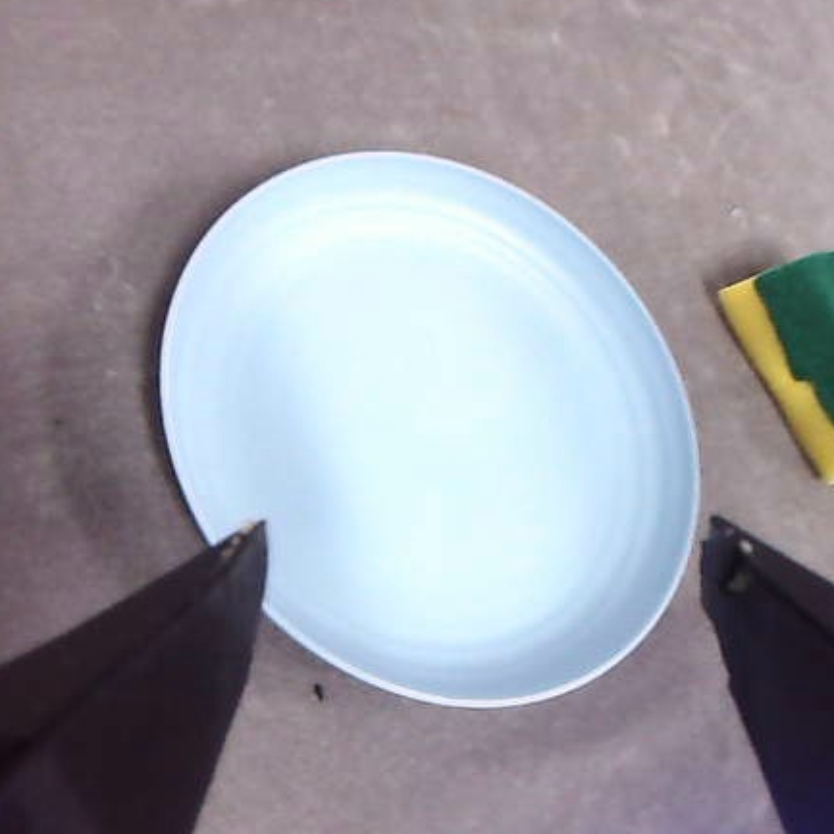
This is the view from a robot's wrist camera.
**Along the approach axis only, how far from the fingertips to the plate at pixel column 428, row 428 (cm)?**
17.8

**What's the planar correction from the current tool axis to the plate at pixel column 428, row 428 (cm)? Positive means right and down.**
(-2.1, 5.9)

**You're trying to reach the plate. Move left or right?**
left

